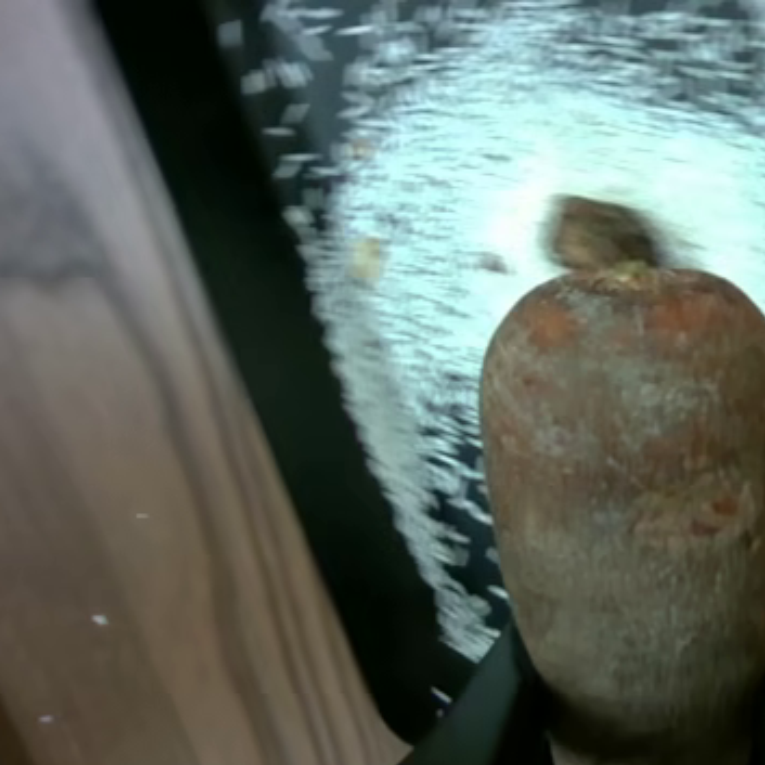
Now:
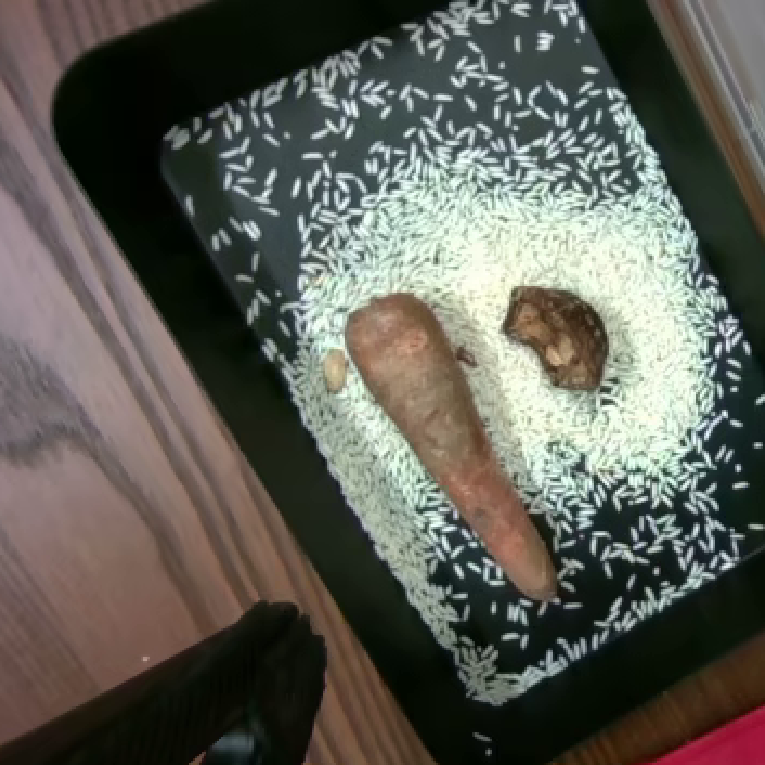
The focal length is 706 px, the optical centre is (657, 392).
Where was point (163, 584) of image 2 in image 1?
[165, 448]
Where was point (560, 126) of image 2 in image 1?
[685, 0]
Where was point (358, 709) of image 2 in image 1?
[336, 623]
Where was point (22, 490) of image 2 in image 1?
[44, 321]
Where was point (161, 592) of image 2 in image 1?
[162, 456]
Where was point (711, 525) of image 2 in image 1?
hidden
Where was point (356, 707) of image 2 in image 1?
[334, 621]
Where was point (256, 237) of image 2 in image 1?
[298, 85]
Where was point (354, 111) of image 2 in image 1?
out of view
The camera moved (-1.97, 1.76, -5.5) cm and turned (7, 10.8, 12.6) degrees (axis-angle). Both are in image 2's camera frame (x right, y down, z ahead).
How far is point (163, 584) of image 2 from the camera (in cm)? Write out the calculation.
In image 1: (165, 448)
Lens distortion: small
Without the rotation = (165, 448) rotated by (-7, -10.8, -12.6) degrees = (-43, 699)
Parallax in x = -43 - 163 = -206 px
Pixels from centre = -43 - 657 = -700 px
Depth = (focal length * move right - pixels from centre * move ahead) / parallax = (706 * (-1.97) - (-700) * (-5.5)) / (-206) = (-1390.82 - 3850) / (-206) = -5240.82 / (-206) = 25.4 cm
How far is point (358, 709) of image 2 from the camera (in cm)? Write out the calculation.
In image 1: (336, 623)
Lens distortion: small
Without the rotation = (336, 623) rotated by (-7, -10.8, -12.6) degrees = (215, 848)
Parallax in x = 215 - 358 = -143 px
Pixels from centre = 215 - 657 = -442 px
Depth = (focal length * move right - pixels from centre * move ahead) / parallax = (706 * (-1.97) - (-442) * (-5.5)) / (-143) = (-1390.82 - 2431) / (-143) = -3821.82 / (-143) = 26.7 cm
